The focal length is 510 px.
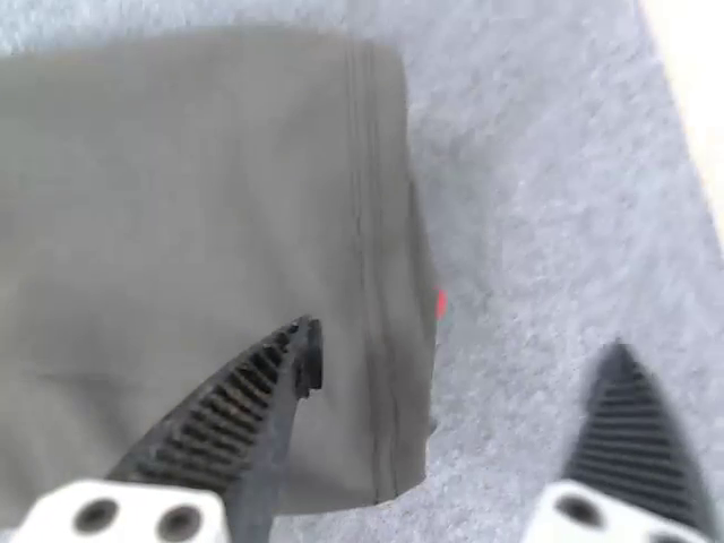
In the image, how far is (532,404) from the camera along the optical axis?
274 millimetres

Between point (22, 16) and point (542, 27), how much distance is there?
0.258 meters

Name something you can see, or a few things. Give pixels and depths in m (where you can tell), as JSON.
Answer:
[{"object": "olive-grey shirt", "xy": [192, 226], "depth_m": 0.174}, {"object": "red scrap", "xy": [440, 302]}]

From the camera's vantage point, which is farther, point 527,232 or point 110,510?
point 527,232

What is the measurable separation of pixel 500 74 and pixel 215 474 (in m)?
0.263

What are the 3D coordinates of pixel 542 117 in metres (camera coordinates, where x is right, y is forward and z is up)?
(0.101, 0.278, 0.080)

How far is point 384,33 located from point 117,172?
0.157 meters

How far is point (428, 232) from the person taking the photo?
0.872 feet

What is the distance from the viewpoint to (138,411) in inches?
6.63

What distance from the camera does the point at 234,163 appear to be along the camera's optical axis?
0.585 ft

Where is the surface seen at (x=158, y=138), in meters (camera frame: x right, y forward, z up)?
(-0.067, 0.176, 0.043)

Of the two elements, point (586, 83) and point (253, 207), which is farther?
point (586, 83)

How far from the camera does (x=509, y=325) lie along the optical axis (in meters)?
0.273

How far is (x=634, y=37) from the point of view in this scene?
0.949 ft

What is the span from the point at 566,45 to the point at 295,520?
0.933ft

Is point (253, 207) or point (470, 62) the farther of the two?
point (470, 62)

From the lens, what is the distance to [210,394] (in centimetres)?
7.8

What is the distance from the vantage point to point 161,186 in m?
0.174
